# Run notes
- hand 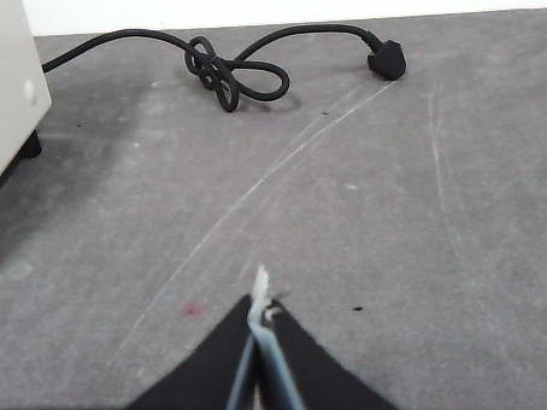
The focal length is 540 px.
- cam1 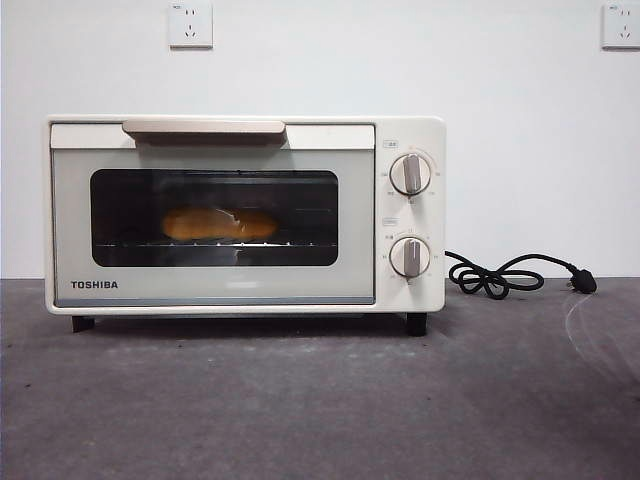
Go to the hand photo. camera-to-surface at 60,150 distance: 447 mm.
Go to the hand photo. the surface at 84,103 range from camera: 527 mm.
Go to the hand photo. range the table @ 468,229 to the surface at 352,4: 447 mm.
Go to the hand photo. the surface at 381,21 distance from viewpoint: 695 mm.
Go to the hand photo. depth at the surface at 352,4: 693 mm.
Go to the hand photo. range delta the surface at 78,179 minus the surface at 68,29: -299 mm.
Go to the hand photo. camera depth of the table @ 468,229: 337 mm.
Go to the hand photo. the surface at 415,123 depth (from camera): 456 mm.
